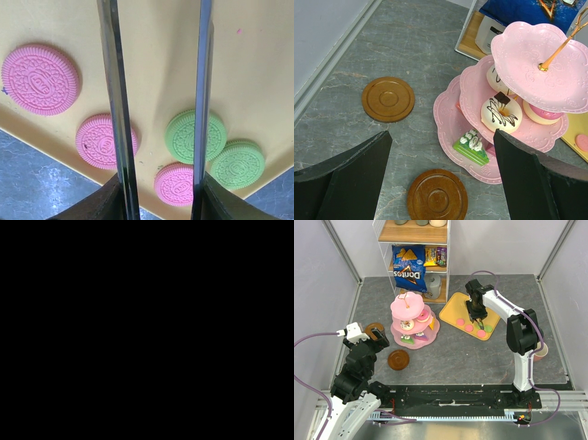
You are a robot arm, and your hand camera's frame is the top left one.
**Estimate the camera's range to the pink macaron at 173,185. Reply in plain English.**
From where the picture was taken, the pink macaron at 173,185 is about 8.3 in away.

**Distance from the end of the fingers to the yellow tray at 283,71, please. Reply in plain English.**
Straight-line range from the fingertips to the yellow tray at 283,71: 4.1 in.

**How much lateral travel brings the tool tip in line with the pink macaron at 173,185? Reply in plain English.**
Lining my fingers up with the pink macaron at 173,185 takes a sideways move of 0.3 in to the right.

